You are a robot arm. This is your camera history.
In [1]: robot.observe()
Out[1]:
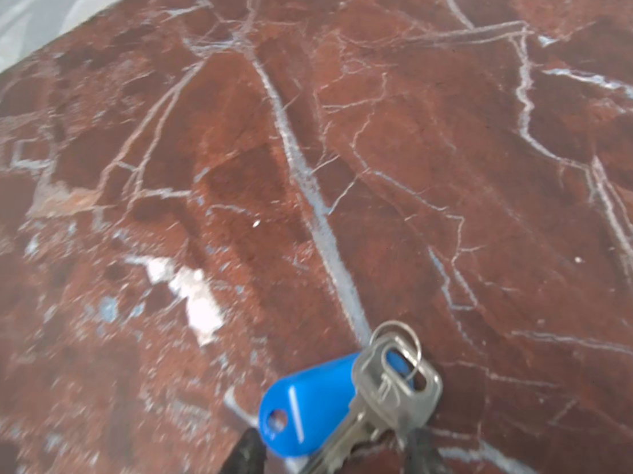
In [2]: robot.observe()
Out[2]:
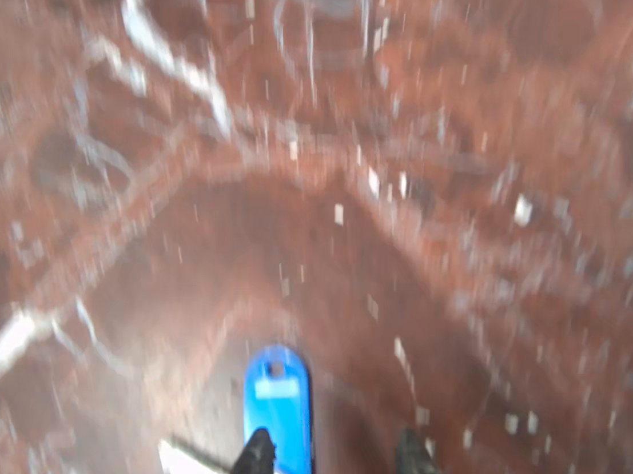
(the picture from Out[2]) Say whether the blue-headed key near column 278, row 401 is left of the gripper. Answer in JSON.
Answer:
{"answer": true}
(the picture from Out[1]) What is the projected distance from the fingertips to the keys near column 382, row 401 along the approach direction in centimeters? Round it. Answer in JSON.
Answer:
{"answer_cm": 2}
